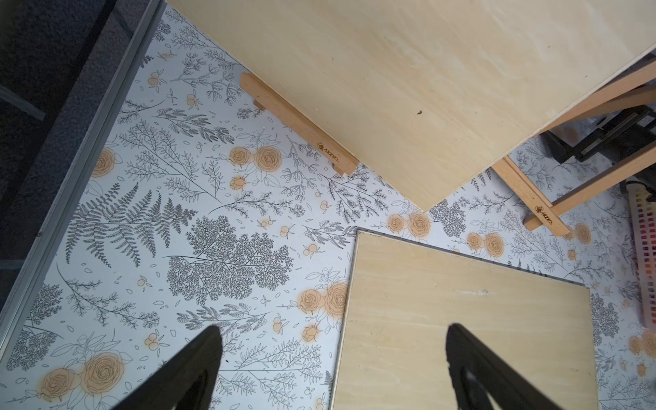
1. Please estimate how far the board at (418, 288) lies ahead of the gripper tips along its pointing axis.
Around 7.8 inches
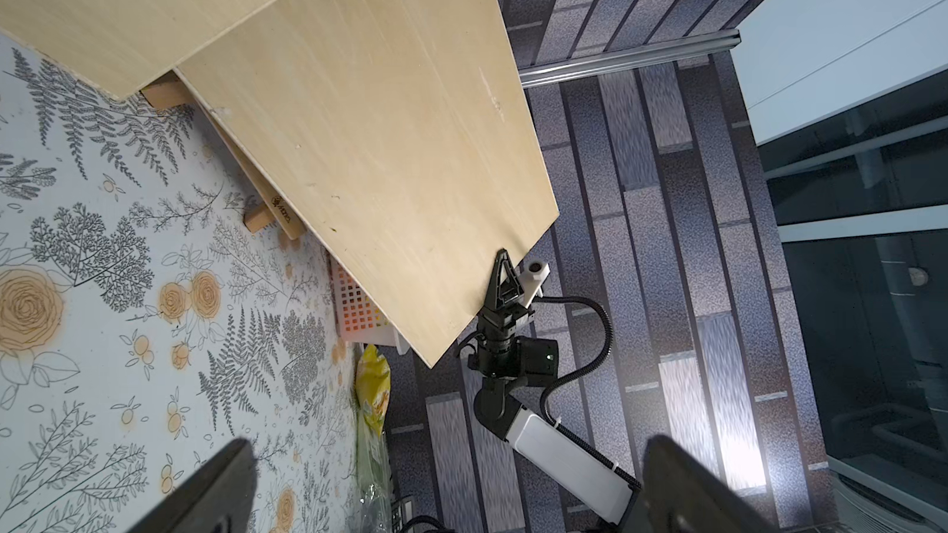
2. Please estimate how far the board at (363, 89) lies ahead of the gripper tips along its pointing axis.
Around 12.6 inches
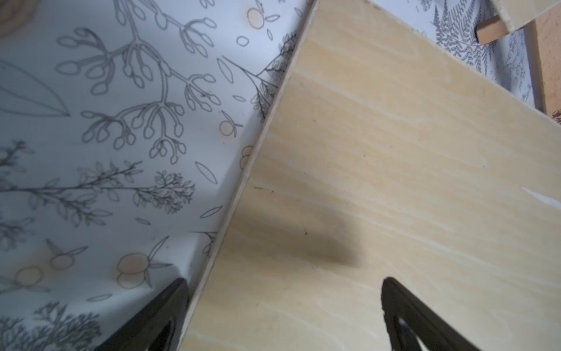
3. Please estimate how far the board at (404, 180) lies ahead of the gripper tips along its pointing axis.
Around 2.2 inches
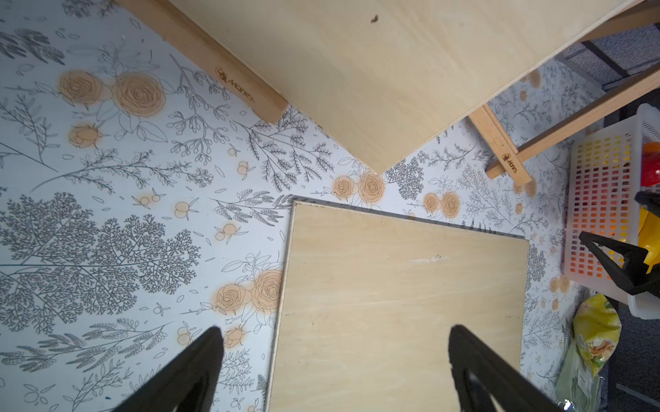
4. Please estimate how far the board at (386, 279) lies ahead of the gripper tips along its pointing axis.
Around 7.0 inches
